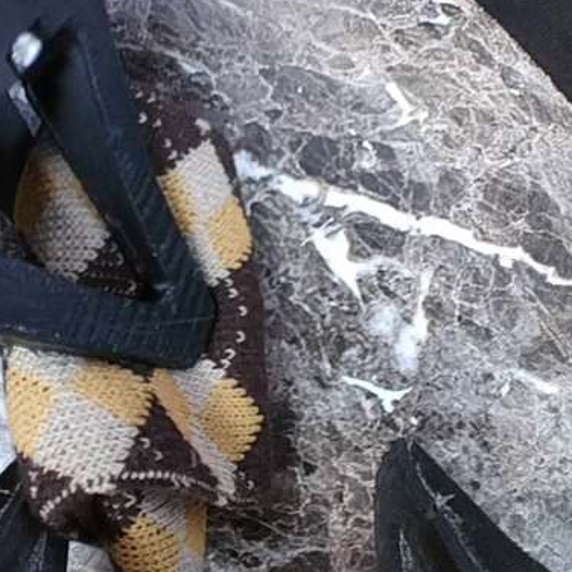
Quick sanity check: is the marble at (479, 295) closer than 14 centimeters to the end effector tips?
Yes.

